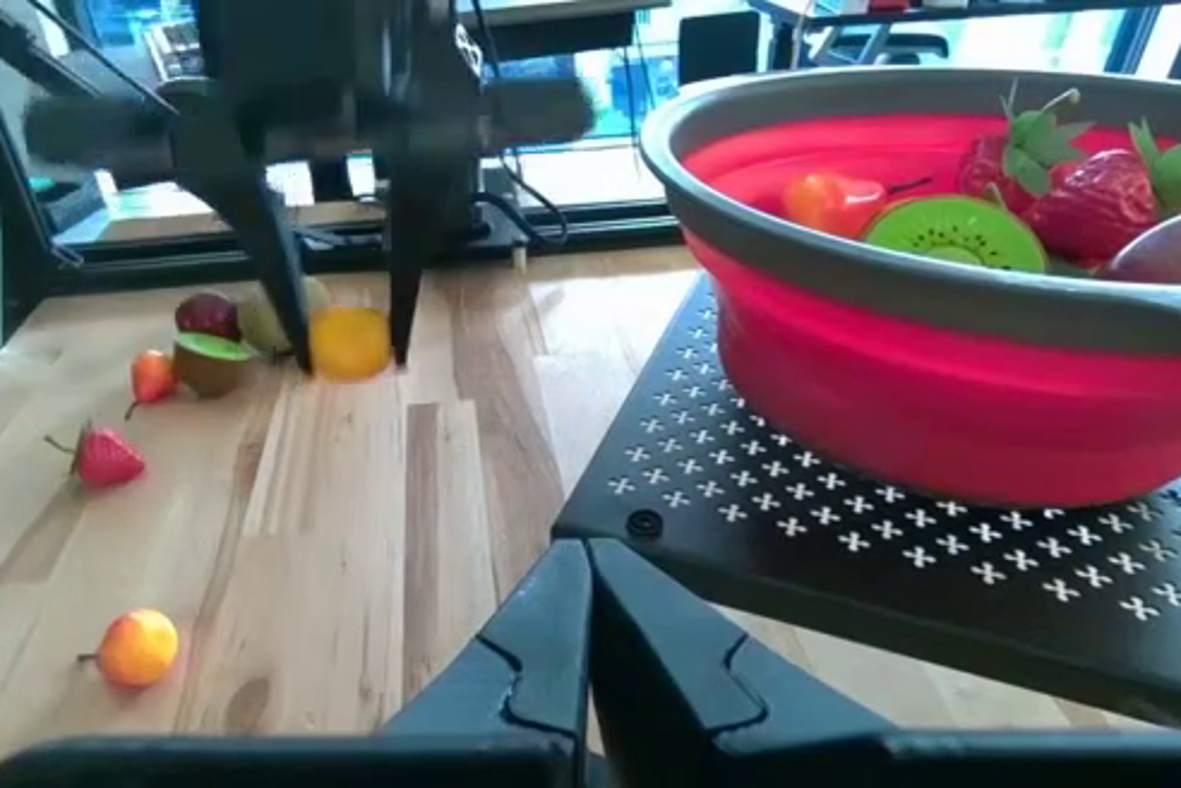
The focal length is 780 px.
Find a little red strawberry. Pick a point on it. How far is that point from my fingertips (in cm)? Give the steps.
Where the fingertips would meet: pixel (597, 564), depth ~ 10.9 cm
Little red strawberry: pixel (109, 460), depth ~ 44.5 cm
Forward = object depth - fingertip depth = 44.5 - 10.9 = 33.6 cm
Right of the fingertips ~ -24.8 cm
Down from the fingertips ~ -0.2 cm
Total distance = sqrt(forward**2 + right**2 + down**2) = sqrt(33.6**2 + (-24.8)**2 + (-0.2)**2) = 41.8 cm
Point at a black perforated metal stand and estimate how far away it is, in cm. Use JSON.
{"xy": [1100, 604], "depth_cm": 18.4}
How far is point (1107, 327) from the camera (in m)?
0.140
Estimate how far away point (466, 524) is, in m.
0.415
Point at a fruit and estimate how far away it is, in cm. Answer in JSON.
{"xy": [963, 229], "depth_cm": 21.7}
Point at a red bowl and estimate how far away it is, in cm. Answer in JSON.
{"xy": [1004, 387], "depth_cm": 16.4}
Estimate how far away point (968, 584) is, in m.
0.191
